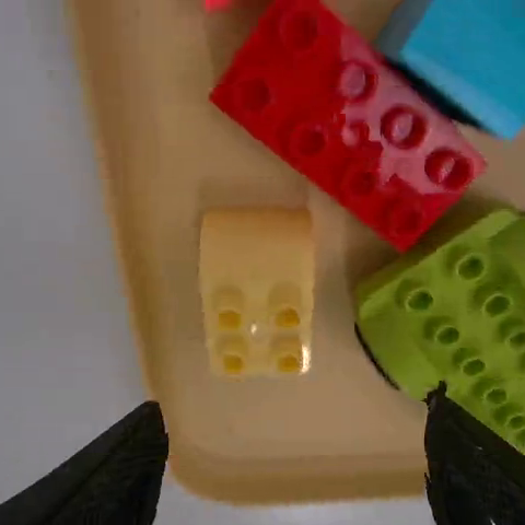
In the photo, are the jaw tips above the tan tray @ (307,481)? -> Yes.
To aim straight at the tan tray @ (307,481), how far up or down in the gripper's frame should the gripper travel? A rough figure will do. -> Down by 9cm.
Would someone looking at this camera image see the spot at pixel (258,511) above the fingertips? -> No.
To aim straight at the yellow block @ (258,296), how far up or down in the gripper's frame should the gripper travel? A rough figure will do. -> Up by 1cm.
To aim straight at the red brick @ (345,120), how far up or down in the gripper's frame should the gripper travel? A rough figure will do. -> Up by 6cm.
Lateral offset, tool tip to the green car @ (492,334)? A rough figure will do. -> Right by 6cm.
